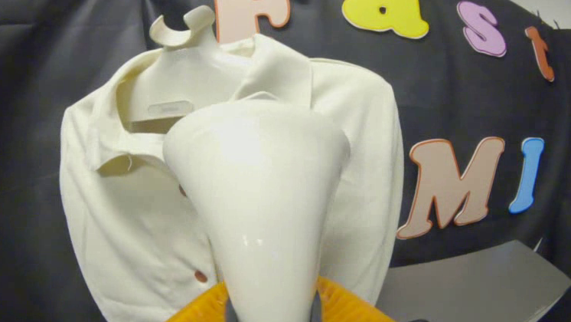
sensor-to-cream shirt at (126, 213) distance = 20.3 cm.
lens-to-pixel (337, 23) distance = 49.9 cm.
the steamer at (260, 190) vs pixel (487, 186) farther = Pixel (487, 186).
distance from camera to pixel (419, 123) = 52.6 cm.
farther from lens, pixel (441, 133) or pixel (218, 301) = Pixel (441, 133).
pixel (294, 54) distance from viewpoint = 20.0 cm.
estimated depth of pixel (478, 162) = 52.7 cm.
